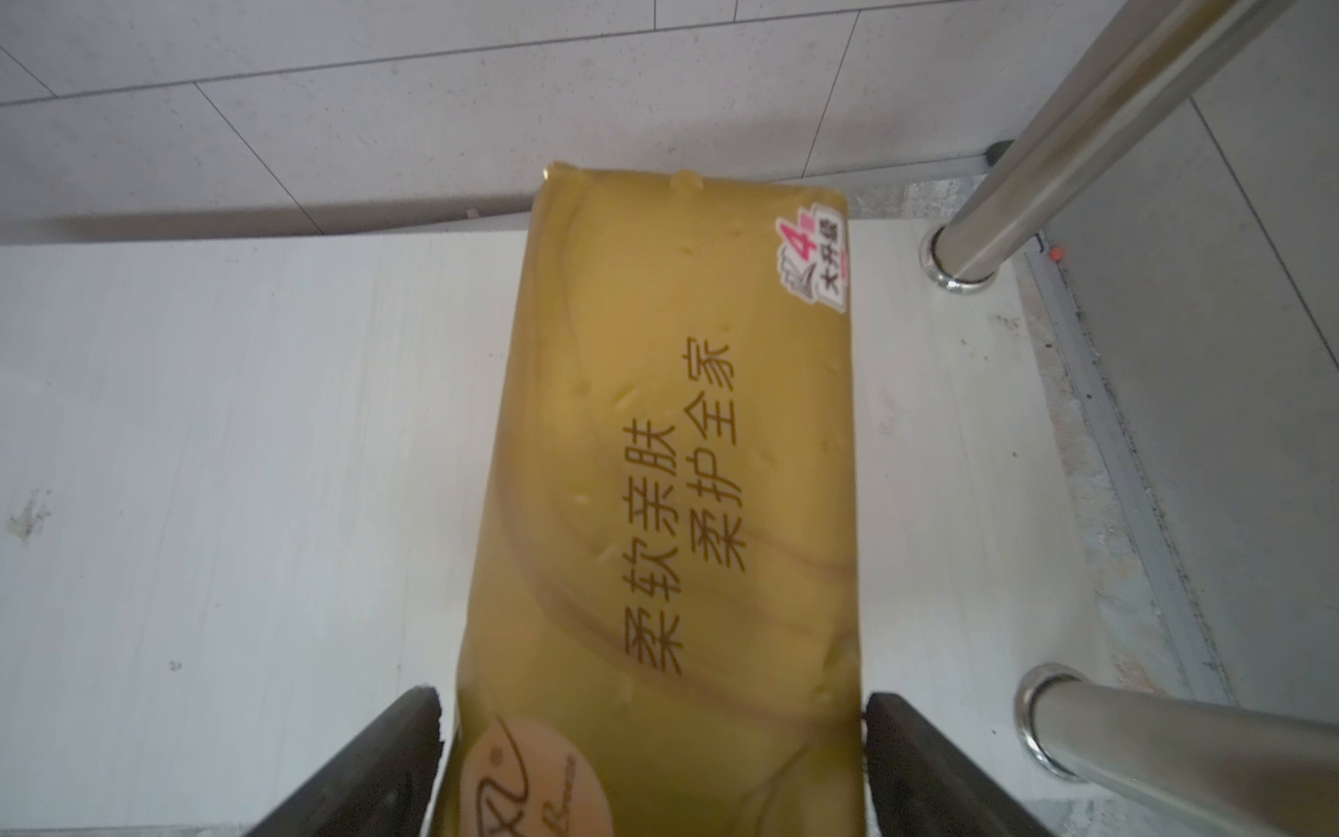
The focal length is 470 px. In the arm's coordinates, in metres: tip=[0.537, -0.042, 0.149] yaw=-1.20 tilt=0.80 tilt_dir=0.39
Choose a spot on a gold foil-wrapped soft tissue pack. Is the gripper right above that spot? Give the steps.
Gold foil-wrapped soft tissue pack: pixel (657, 684)
Where the gripper would land: (651, 709)
Offset right in the image: about 0.001 m
Offset up in the image: about 0.006 m
Image right, in the arm's axes = (cos(yaw), sin(yaw)) = (cos(-1.20), sin(-1.20)) = (0.362, -0.932)
Image up, in the arm's axes = (-sin(yaw), cos(yaw)) = (0.932, 0.362)
Move = offset right * image right + offset up * image up = 0.001 * (0.362, -0.932) + 0.006 * (0.932, 0.362) = (0.006, 0.001) m
Target = tip + move = (0.537, -0.042) + (0.006, 0.001) = (0.543, -0.041) m
Length of the move = sqrt(0.006^2 + 0.001^2) = 0.006 m
Lined up (within 0.02 m)? 0.006 < 0.02, so yes
